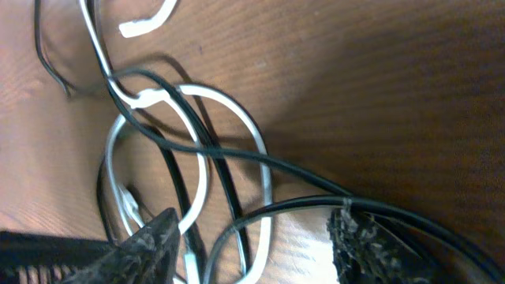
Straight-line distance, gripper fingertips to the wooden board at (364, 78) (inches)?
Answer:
around 2.7 in
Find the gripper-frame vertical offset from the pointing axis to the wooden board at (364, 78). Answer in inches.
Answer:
2.1 in up
